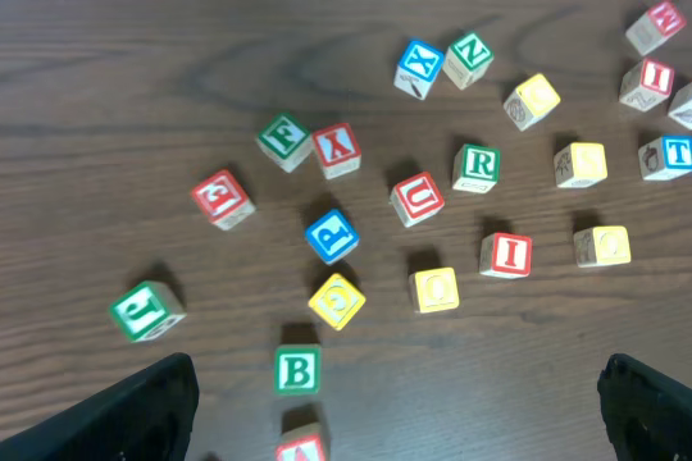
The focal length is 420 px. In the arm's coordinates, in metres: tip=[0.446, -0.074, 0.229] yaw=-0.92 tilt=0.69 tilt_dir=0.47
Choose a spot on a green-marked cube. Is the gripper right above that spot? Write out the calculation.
Green-marked cube: pixel (296, 357)
Where the gripper would land: (349, 339)
Offset right in the picture ≈ -0.037 m
Offset up in the picture ≈ -0.012 m
Picture right, in the arm's axes = (cos(yaw), sin(yaw)) = (cos(-0.92), sin(-0.92)) = (0.606, -0.796)
Picture up, in the arm's axes = (-sin(yaw), cos(yaw)) = (0.796, 0.606)
Move = offset right × picture right + offset up × picture up = -0.037 × (0.606, -0.796) + (-0.012) × (0.796, 0.606) = (-0.032, 0.022) m
Goal = tip + move = (0.446, -0.074) + (-0.032, 0.022) = (0.414, -0.052) m
Distance to move = √((-0.032)² + 0.022²) = 0.039 m
Lined up (within 0.02 m)? 0.039 ≥ 0.02, so no
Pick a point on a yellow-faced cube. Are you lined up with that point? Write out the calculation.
Yellow-faced cube: pixel (336, 301)
Where the gripper would land: (349, 339)
Offset right in the picture ≈ -0.011 m
Offset up in the picture ≈ 0.027 m
Picture right, in the arm's axes = (cos(yaw), sin(yaw)) = (cos(-0.92), sin(-0.92)) = (0.606, -0.796)
Picture up, in the arm's axes = (-sin(yaw), cos(yaw)) = (0.796, 0.606)
Move = offset right × picture right + offset up × picture up = -0.011 × (0.606, -0.796) + 0.027 × (0.796, 0.606) = (0.015, 0.025) m
Goal = tip + move = (0.446, -0.074) + (0.015, 0.025) = (0.461, -0.049) m
Distance to move = √(0.015² + 0.025²) = 0.029 m
Lined up (within 0.02 m)? 0.029 ≥ 0.02, so no
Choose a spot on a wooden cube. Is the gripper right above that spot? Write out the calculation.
Wooden cube: pixel (149, 311)
Where the gripper would land: (349, 339)
Offset right in the picture ≈ -0.137 m
Offset up in the picture ≈ 0.019 m
Picture right, in the arm's axes = (cos(yaw), sin(yaw)) = (cos(-0.92), sin(-0.92)) = (0.606, -0.796)
Picture up, in the arm's axes = (-sin(yaw), cos(yaw)) = (0.796, 0.606)
Move = offset right × picture right + offset up × picture up = -0.137 × (0.606, -0.796) + 0.019 × (0.796, 0.606) = (-0.068, 0.121) m
Goal = tip + move = (0.446, -0.074) + (-0.068, 0.121) = (0.378, 0.047) m
Distance to move = √((-0.068)² + 0.121²) = 0.139 m
Lined up (within 0.02 m)? 0.139 ≥ 0.02, so no
